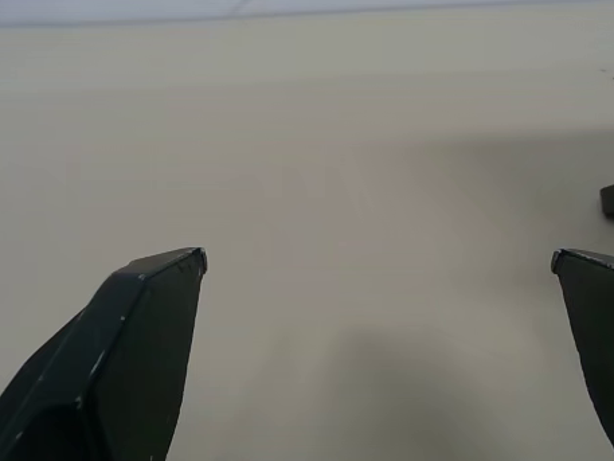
Which is more close to camera, point (x=344, y=344) or point (x=14, y=410)?
point (x=14, y=410)
please estimate depth for point (x=246, y=14)
Use cm. Roughly is fine.
49
how far point (x=598, y=207) from point (x=14, y=410)
Use cm. Roughly is fine.
20
I need to know if point (x=598, y=207) is closer than 40 centimeters to the camera. True or false?
true
Next, the distance between point (x=246, y=14) and point (x=75, y=362). Use cm. Roughly is fine.
48
How far is it from point (x=71, y=325) over to point (x=344, y=344), in cm? Roughly is fine.
8
